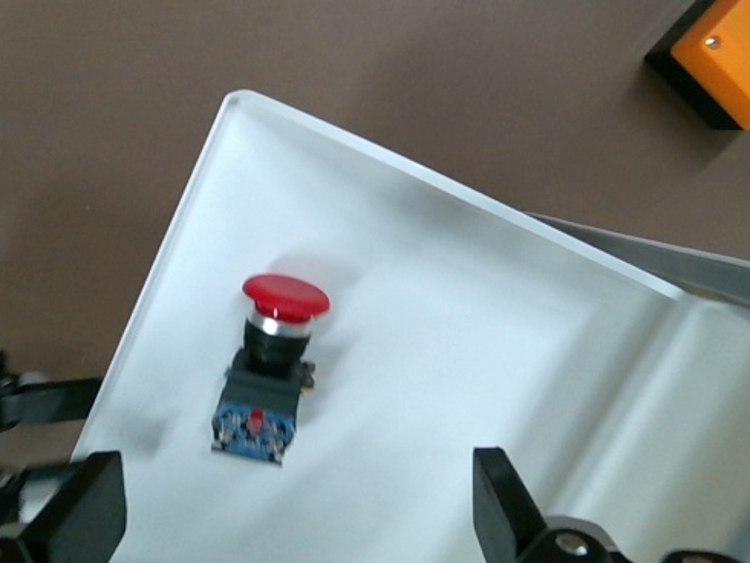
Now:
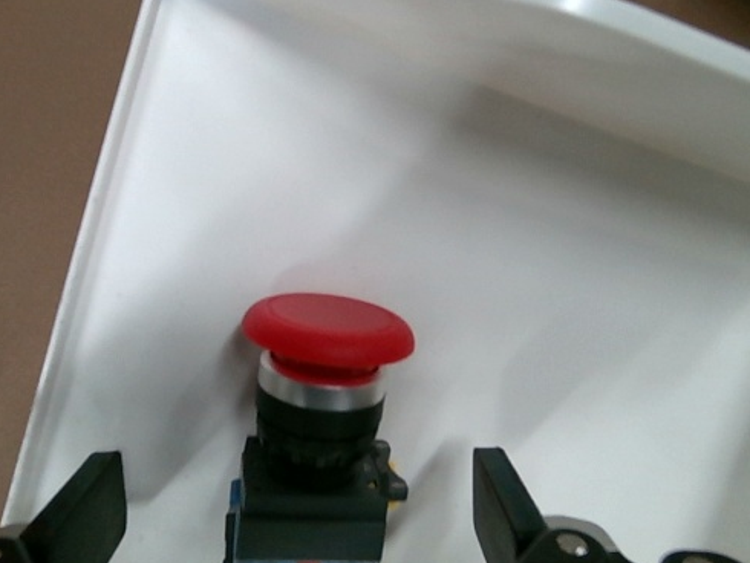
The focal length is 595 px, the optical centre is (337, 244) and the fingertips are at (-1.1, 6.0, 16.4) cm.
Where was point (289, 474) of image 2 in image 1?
[255, 364]
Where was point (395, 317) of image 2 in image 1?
[323, 293]
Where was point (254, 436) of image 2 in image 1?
[241, 344]
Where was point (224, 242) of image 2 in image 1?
[247, 240]
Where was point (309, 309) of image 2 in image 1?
[279, 284]
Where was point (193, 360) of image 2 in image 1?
[223, 300]
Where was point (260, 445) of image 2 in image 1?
[243, 349]
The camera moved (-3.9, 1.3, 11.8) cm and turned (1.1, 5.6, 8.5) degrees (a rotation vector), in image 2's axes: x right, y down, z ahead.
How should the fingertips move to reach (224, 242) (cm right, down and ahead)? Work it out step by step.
Match in image 1: (247, 240)
Lens distortion: small
Without the rotation = (247, 240) rotated by (-1.1, -5.6, -8.5) degrees = (188, 269)
Shift in x = 188 - 224 = -36 px
Pixels from centre = 188 - 337 = -149 px
Depth = (focal length × move right - pixels from centre × move ahead) / shift = (595 × (-3.9) - (-149) × 11.8) / (-36) = (-2320.5 - (-1758.2)) / (-36) = -562.3 / (-36) = 15.6 cm
Right of the camera = (x - centre x) × depth / focal length = (224 - 337) × 15.6 / 595 = -3.0 cm
Down from the camera = (y - centre y) × depth / focal length = (242 - 244) × 15.6 / 595 = -0.1 cm
From the fingertips = (right, down, depth) - fingertips = (-3.0, -0.1, 15.6) - (-1.1, 6.0, 16.4) = (-1.9, -6.1, -0.8) cm
Would the fingertips close on that exact spot? no
